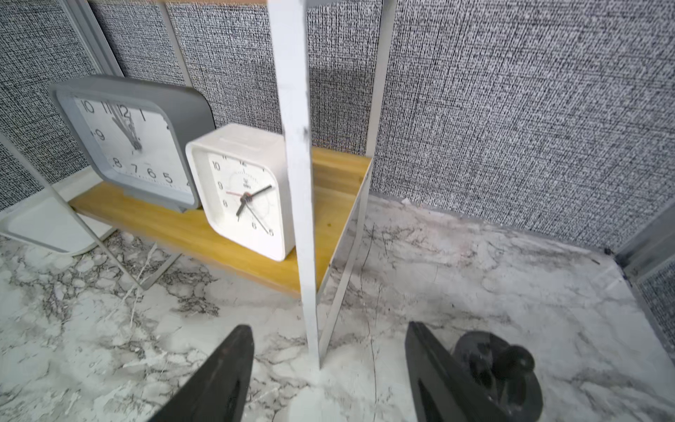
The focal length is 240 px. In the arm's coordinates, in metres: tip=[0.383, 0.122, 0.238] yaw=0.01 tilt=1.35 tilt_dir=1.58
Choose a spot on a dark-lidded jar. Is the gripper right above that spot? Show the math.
Dark-lidded jar: at (500, 369)
Where the gripper would land: below the image
Error right in the image ≈ 0.128 m
Error up in the image ≈ 0.024 m
Image right, in the arm's axes = (cos(yaw), sin(yaw)) = (cos(0.01), sin(0.01)) = (1.000, 0.010)
Image up, in the arm's axes = (-sin(yaw), cos(yaw)) = (-0.010, 1.000)
Move = error right × image right + error up × image up = 0.128 × (1.000, 0.010) + 0.024 × (-0.010, 1.000) = (0.128, 0.025) m
Goal = tip + move = (0.383, 0.122) + (0.128, 0.025) = (0.511, 0.147) m
Length of the move = √(0.128² + 0.025²) = 0.130 m
Lined up (within 0.02 m)? 0.130 ≥ 0.02, so no
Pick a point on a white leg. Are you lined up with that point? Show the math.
White leg: at (292, 110)
Where the gripper would land: below the image
Error right in the image ≈ -0.014 m
Error up in the image ≈ 0.040 m
Image right, in the arm's axes = (cos(yaw), sin(yaw)) = (cos(0.01), sin(0.01)) = (1.000, 0.010)
Image up, in the arm's axes = (-sin(yaw), cos(yaw)) = (-0.010, 1.000)
Move = error right × image right + error up × image up = -0.014 × (1.000, 0.010) + 0.040 × (-0.010, 1.000) = (-0.014, 0.040) m
Goal = tip + move = (0.383, 0.122) + (-0.014, 0.040) = (0.369, 0.162) m
Length of the move = √((-0.014)² + 0.040²) = 0.042 m
Lined up (within 0.02 m)? 0.042 ≥ 0.02, so no
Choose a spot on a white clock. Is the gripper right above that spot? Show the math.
White clock: at (241, 193)
Where the gripper would land: below the image
Error right in the image ≈ -0.074 m
Error up in the image ≈ 0.113 m
Image right, in the arm's axes = (cos(yaw), sin(yaw)) = (cos(0.01), sin(0.01)) = (1.000, 0.010)
Image up, in the arm's axes = (-sin(yaw), cos(yaw)) = (-0.010, 1.000)
Move = error right × image right + error up × image up = -0.074 × (1.000, 0.010) + 0.113 × (-0.010, 1.000) = (-0.075, 0.112) m
Goal = tip + move = (0.383, 0.122) + (-0.075, 0.112) = (0.308, 0.234) m
Length of the move = √((-0.075)² + 0.112²) = 0.135 m
Lined up (within 0.02 m)? 0.135 ≥ 0.02, so no
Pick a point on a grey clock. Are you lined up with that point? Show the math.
Grey clock: at (124, 135)
Where the gripper would land: below the image
Error right in the image ≈ -0.193 m
Error up in the image ≈ 0.165 m
Image right, in the arm's axes = (cos(yaw), sin(yaw)) = (cos(0.01), sin(0.01)) = (1.000, 0.010)
Image up, in the arm's axes = (-sin(yaw), cos(yaw)) = (-0.010, 1.000)
Move = error right × image right + error up × image up = -0.193 × (1.000, 0.010) + 0.165 × (-0.010, 1.000) = (-0.195, 0.163) m
Goal = tip + move = (0.383, 0.122) + (-0.195, 0.163) = (0.188, 0.285) m
Length of the move = √((-0.195)² + 0.163²) = 0.254 m
Lined up (within 0.02 m)? 0.254 ≥ 0.02, so no
